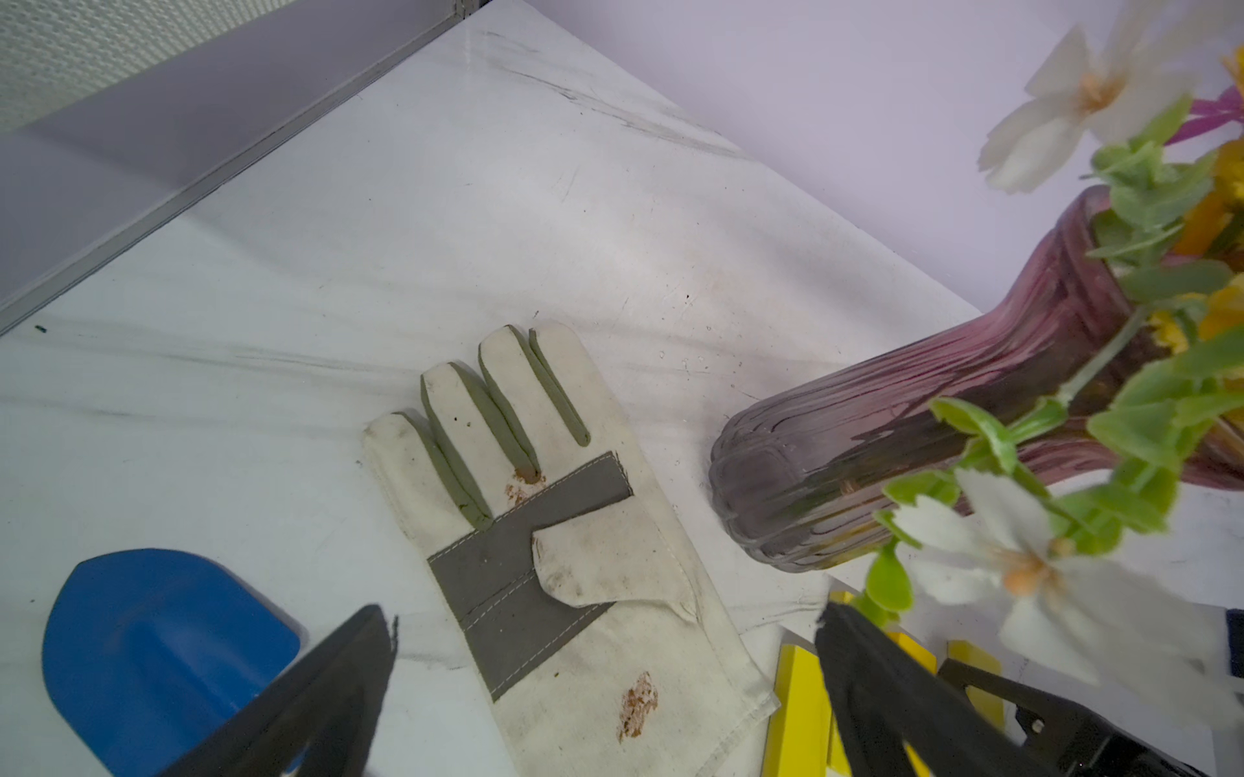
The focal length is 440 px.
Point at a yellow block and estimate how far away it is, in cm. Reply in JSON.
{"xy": [797, 743], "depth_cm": 24.2}
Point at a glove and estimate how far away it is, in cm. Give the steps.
Position in the image: (624, 681)
Endpoints: (462, 629), (674, 514)
Span in the image = sqrt((674 - 462)**2 + (629 - 514)**2) = 241 px
True span ~ 13.5 cm
Depth = focal length * true span / span in the image = 440 * 13.5 / 241 = 24.6 cm
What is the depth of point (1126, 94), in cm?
9.4
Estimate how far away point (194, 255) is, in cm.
25.5
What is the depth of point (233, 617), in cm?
19.5
